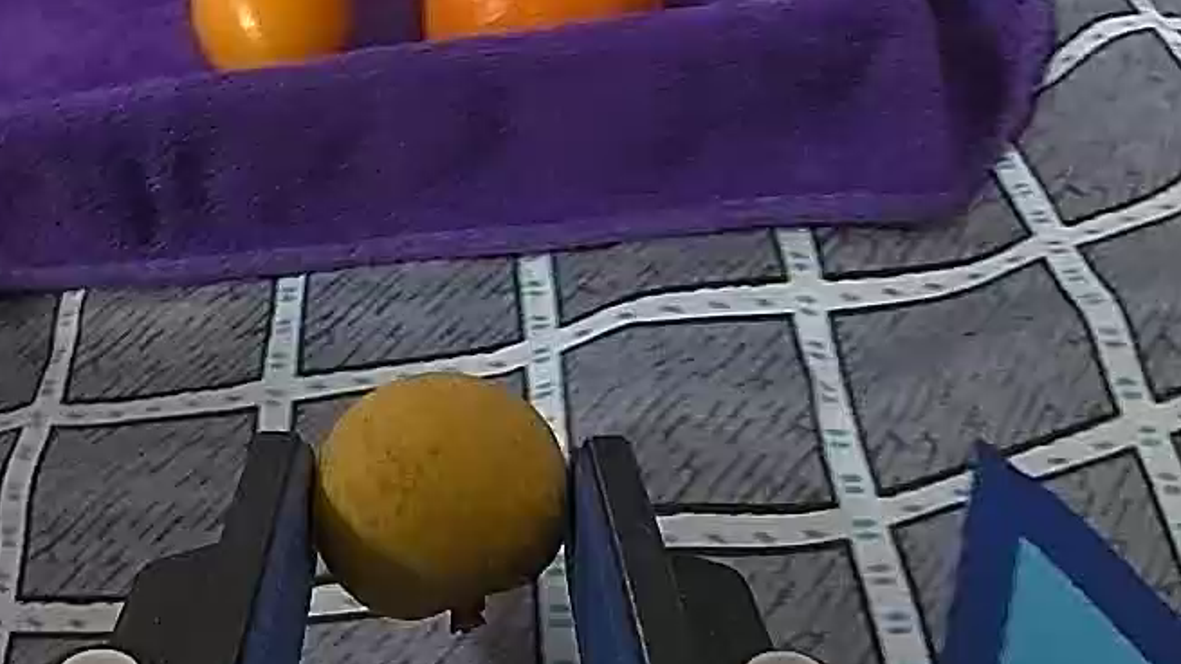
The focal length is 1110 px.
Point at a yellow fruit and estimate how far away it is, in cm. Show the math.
Pixel: (439, 518)
Endpoints: (312, 494), (568, 505)
Span in pixels = √((568 - 312)² + (505 - 494)²) = 256 px
True span ≈ 2.6 cm
Depth = focal length · true span / span in pixels = 1110 · 2.6 / 256 = 11.3 cm
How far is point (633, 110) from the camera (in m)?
0.167
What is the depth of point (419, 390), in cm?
11.5
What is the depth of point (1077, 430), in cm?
13.2
